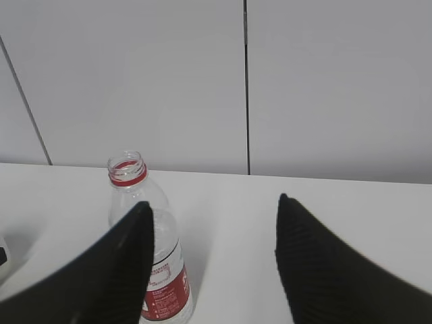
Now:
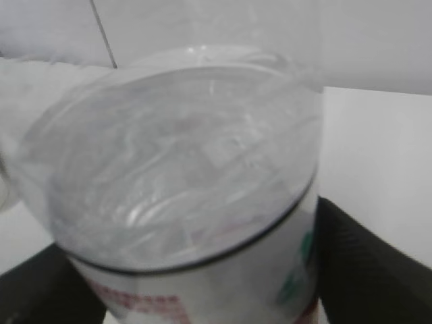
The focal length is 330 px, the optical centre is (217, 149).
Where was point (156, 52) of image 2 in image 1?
[90, 153]
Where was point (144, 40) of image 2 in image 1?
[81, 146]
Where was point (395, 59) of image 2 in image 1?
[226, 158]
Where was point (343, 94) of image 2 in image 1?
[205, 176]
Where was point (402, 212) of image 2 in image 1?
[228, 234]
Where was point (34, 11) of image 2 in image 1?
out of view
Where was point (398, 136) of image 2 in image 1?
[228, 199]
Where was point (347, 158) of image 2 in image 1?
[207, 213]
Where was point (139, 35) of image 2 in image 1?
[77, 144]
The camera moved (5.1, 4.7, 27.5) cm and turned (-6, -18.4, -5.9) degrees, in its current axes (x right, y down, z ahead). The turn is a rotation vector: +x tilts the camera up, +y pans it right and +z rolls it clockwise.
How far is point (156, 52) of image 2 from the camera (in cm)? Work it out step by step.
Match in image 1: (90, 153)
Lens distortion: small
Corrected for the turn = (90, 153) rotated by (6, 18.4, 5.9) degrees = (203, 112)
Disparity in y = 112 - 52 = 60 px
Pixels from centre = 112 - 149 = -37 px
Depth = (focal length * move down - pixels from centre * move ahead) / disparity = (330 * 4.7 - (-37) * 27.5) / 60 = (1551 - (-1017.5)) / 60 = 2568.5 / 60 = 42.8 cm
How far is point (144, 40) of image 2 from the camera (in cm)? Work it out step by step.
Match in image 1: (81, 146)
Lens distortion: small
Corrected for the turn = (81, 146) rotated by (6, 18.4, 5.9) degrees = (196, 105)
Disparity in y = 105 - 40 = 65 px
Pixels from centre = 105 - 149 = -44 px
Depth = (focal length * move down - pixels from centre * move ahead) / disparity = (330 * 4.7 - (-44) * 27.5) / 65 = (1551 - (-1210)) / 65 = 2761 / 65 = 42.5 cm
